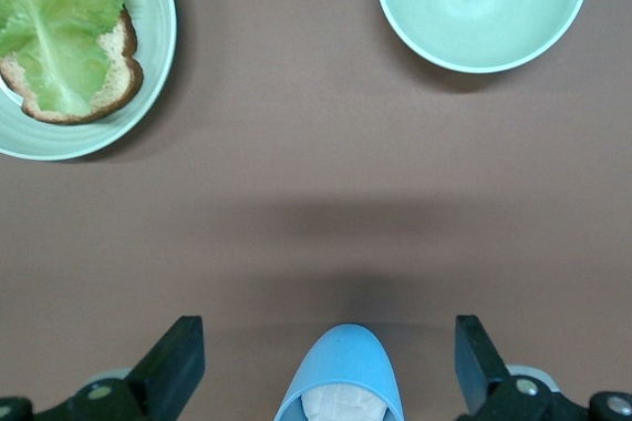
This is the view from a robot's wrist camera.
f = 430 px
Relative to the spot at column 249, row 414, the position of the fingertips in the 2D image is higher.
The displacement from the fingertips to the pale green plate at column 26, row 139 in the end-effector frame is 9.6 inches left, 2.6 inches up and 6.5 inches forward.
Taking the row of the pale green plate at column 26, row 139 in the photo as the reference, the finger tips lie below it.
